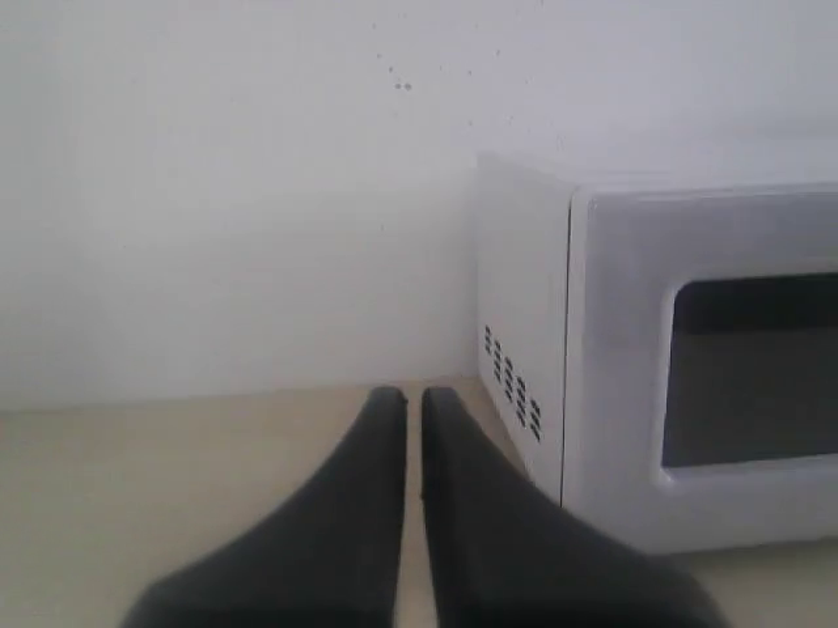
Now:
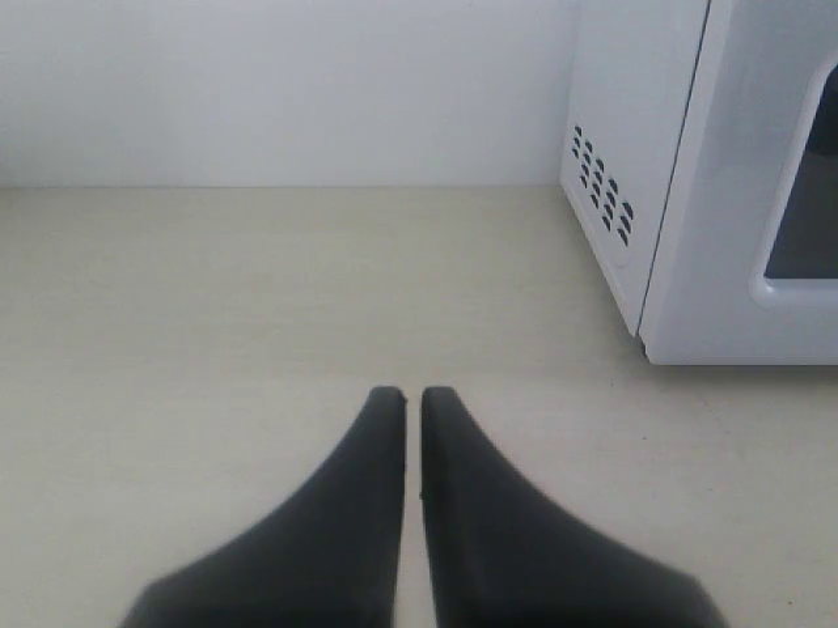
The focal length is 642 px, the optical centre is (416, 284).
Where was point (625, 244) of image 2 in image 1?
[537, 440]
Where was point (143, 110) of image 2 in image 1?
[71, 336]
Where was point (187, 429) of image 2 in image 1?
out of view
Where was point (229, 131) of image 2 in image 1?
[158, 350]
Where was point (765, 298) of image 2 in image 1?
[667, 488]
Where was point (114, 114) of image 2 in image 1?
[41, 342]
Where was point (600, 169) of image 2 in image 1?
[509, 367]
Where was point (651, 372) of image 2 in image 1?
hidden
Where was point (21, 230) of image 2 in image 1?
out of view
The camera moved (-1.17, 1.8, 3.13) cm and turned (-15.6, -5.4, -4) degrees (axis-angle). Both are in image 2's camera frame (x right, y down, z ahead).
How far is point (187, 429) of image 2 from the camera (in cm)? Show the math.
Same point in image 1: out of view, so can't triangulate
Depth by eye ≈ 35.9 cm
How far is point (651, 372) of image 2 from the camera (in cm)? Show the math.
Same point in image 1: hidden, so can't triangulate
Depth by eye ≈ 39.7 cm
